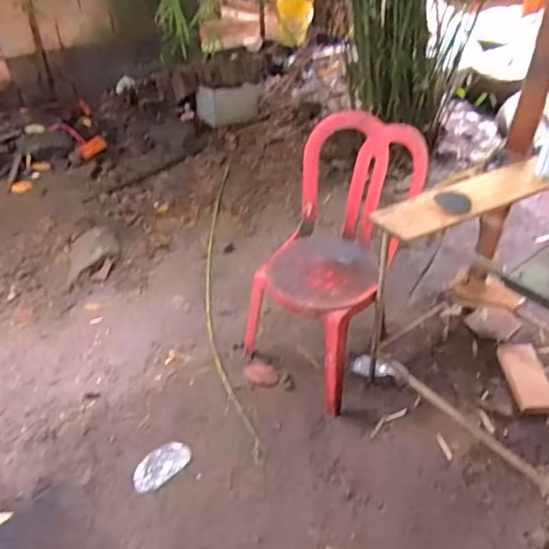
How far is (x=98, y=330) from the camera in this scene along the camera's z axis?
241.5 centimetres

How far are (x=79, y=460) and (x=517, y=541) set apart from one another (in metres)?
1.48

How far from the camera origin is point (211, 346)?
229.7 centimetres

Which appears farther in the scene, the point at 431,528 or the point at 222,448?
the point at 222,448

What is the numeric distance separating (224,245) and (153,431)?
51.77 inches

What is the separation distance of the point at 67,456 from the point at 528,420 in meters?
1.69

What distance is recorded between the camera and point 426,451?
1.79 m

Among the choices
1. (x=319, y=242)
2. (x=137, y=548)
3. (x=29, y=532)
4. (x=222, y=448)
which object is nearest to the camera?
(x=29, y=532)

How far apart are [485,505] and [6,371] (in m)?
2.06

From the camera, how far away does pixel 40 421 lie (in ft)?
6.58

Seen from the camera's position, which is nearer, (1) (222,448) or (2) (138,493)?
(2) (138,493)

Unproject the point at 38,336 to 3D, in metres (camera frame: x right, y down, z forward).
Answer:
(-1.160, 0.306, 2.509)

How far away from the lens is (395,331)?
2344 mm

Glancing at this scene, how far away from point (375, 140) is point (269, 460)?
3.893 ft

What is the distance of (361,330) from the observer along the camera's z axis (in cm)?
219.0

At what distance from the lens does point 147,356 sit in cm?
224.8

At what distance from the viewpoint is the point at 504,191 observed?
165.2cm

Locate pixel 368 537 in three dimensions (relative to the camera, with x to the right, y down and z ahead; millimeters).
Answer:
(288, 810, 1570)

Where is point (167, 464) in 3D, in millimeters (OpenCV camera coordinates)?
(-371, 660, 1775)

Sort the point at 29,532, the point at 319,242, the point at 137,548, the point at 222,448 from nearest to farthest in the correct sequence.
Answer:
the point at 29,532 → the point at 137,548 → the point at 222,448 → the point at 319,242

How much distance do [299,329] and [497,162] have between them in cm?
105.4

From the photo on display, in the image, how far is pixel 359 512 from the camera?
163.5 centimetres

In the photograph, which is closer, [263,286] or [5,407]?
[263,286]
